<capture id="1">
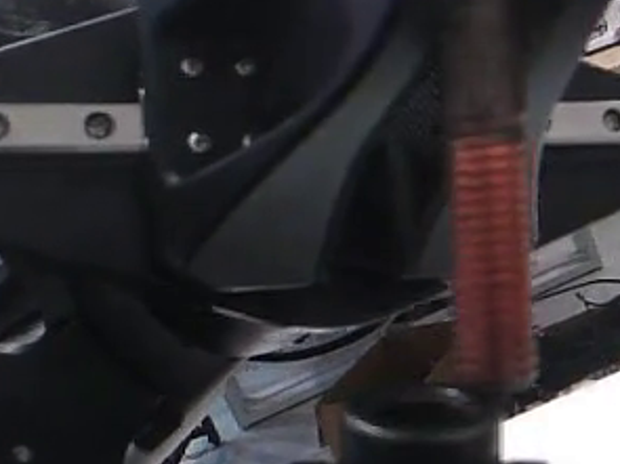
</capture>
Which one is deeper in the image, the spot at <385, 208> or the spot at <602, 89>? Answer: spot at <602, 89>
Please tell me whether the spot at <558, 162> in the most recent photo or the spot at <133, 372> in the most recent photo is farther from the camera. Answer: spot at <133, 372> in the most recent photo
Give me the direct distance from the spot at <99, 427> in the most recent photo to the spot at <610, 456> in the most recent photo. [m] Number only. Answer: 0.426
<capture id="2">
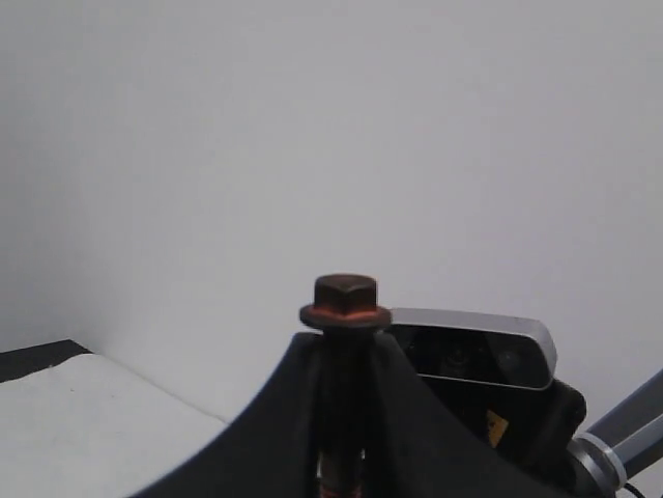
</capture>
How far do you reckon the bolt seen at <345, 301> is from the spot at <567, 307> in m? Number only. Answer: 0.571
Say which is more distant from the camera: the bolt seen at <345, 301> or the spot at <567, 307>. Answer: spot at <567, 307>
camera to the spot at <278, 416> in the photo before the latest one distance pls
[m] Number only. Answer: 2.825
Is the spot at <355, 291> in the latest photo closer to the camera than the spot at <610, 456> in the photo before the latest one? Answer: yep
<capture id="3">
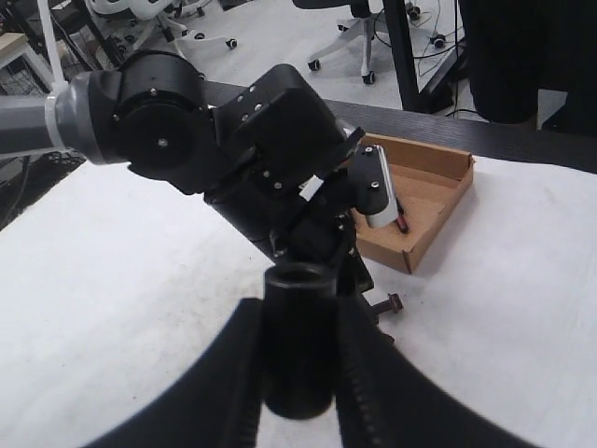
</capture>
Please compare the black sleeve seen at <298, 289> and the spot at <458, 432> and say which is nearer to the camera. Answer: spot at <458, 432>
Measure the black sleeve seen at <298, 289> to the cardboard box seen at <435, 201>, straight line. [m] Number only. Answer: 0.460
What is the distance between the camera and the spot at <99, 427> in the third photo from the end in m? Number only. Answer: 0.272
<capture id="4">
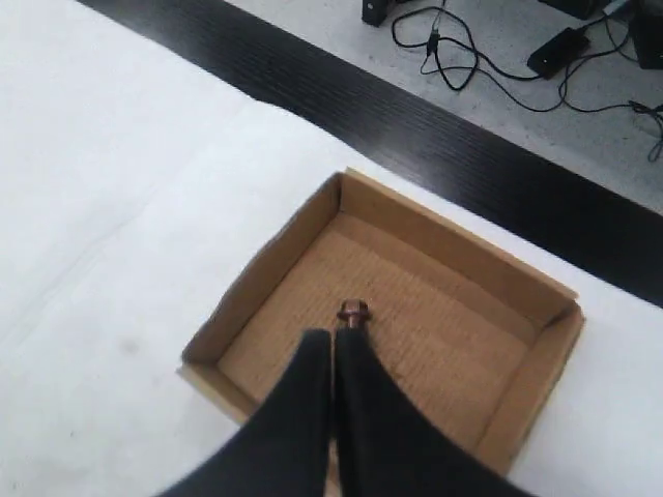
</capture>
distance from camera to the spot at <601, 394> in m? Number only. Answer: 0.290
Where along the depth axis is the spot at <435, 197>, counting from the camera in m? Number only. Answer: 0.344
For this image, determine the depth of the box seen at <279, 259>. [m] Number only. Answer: 0.304
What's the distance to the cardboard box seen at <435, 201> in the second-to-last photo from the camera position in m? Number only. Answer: 0.538
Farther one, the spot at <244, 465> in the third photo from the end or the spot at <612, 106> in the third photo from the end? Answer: spot at <612, 106> in the third photo from the end
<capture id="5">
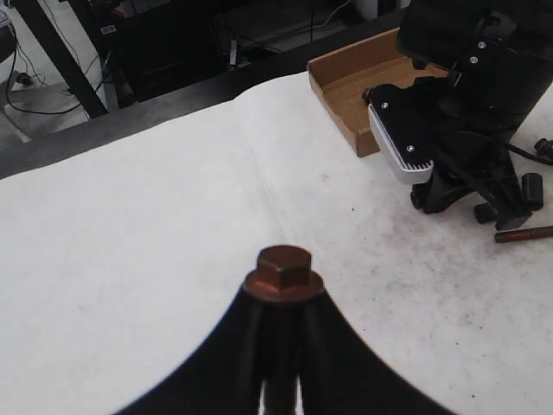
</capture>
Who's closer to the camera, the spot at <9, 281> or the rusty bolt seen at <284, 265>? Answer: rusty bolt seen at <284, 265>
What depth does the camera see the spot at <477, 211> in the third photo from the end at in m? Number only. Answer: 0.513
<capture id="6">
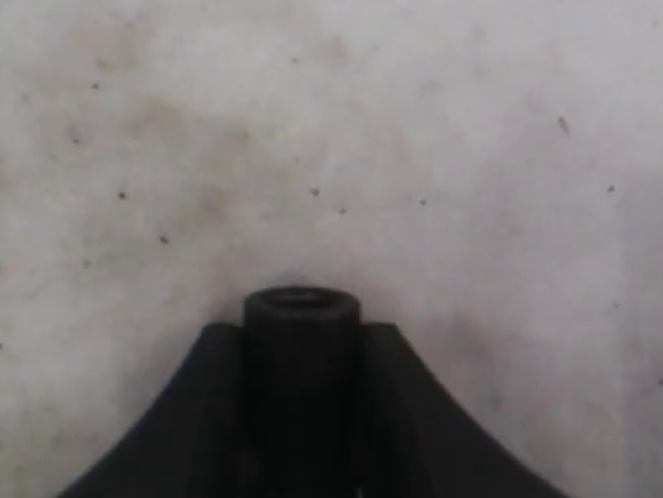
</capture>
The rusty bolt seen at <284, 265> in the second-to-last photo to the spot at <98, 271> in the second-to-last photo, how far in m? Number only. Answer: 0.400
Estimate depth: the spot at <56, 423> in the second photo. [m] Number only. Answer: 0.610
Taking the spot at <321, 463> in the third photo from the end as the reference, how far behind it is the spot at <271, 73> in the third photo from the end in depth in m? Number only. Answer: 0.330
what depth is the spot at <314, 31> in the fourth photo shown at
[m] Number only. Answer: 1.411
